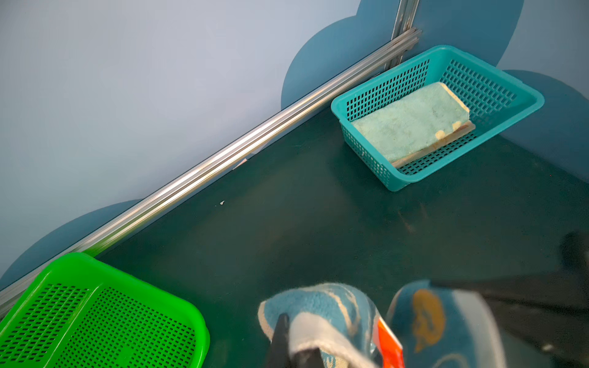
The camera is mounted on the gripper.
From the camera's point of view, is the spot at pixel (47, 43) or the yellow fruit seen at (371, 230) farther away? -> yellow fruit not found
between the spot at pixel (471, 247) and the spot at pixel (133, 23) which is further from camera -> spot at pixel (471, 247)
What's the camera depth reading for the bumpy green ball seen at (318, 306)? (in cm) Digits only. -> bumpy green ball not visible
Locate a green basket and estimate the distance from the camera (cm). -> (95, 318), 41cm
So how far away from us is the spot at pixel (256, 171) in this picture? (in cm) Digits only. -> 54
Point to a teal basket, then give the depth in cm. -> (337, 108), 49cm
